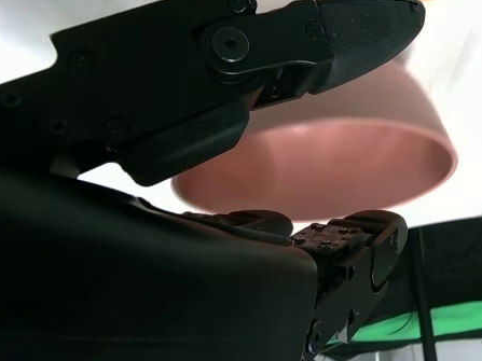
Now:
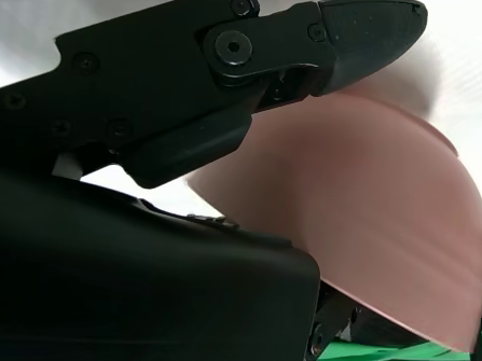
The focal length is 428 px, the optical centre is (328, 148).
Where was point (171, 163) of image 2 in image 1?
on the gripper
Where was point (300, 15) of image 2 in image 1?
on the gripper
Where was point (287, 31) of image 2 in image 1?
on the gripper
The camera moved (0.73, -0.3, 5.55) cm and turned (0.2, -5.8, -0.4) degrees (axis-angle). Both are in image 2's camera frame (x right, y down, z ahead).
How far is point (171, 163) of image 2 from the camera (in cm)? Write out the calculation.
Match in image 1: it moves with the camera, so can't triangulate
Estimated depth ≈ 7.5 cm
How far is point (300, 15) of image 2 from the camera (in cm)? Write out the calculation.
Match in image 1: it moves with the camera, so can't triangulate
Estimated depth ≈ 8.6 cm
